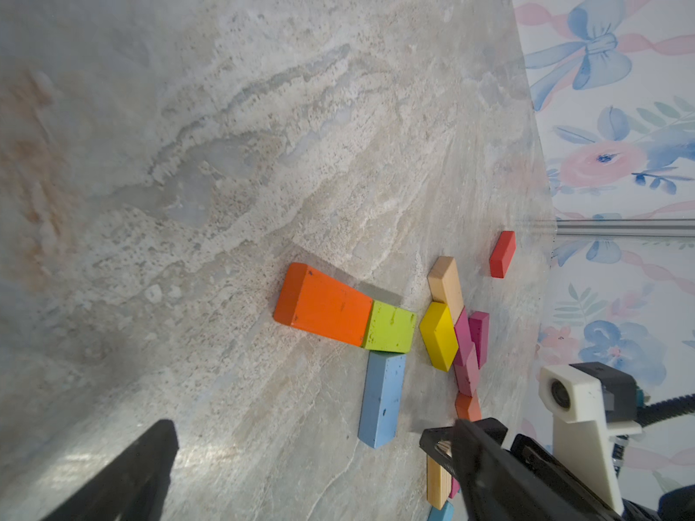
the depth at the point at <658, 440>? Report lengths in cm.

62.2cm.

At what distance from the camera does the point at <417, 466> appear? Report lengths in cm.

28.9cm.

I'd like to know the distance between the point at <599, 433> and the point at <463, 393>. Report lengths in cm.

14.9cm.

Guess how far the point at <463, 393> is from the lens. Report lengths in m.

0.355m.

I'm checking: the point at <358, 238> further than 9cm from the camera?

Yes.

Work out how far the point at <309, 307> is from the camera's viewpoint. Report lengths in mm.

140mm.

